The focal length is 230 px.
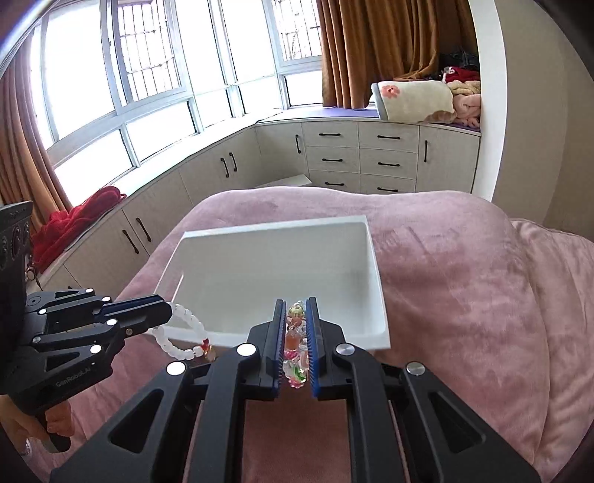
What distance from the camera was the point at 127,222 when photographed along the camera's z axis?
771mm

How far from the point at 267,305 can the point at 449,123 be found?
128.5 cm

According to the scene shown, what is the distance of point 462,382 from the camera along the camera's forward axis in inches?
6.47

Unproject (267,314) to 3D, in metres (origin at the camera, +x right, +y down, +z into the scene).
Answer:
(-0.043, 0.100, 0.327)

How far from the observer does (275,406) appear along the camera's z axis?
0.226m

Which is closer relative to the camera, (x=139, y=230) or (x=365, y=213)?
(x=365, y=213)

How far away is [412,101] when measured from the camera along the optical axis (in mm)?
883

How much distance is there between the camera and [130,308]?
0.121 meters

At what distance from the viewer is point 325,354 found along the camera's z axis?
7.9 centimetres

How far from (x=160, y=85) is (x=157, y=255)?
1655 mm

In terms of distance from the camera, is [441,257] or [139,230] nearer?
[441,257]

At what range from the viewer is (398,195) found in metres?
0.451

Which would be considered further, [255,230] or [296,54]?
[296,54]

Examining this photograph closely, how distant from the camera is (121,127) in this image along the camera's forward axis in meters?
1.041

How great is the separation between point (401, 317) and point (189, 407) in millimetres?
274

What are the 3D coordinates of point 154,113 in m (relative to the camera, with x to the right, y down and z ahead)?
(-1.089, -1.023, 1.266)

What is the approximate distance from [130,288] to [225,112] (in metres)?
2.097
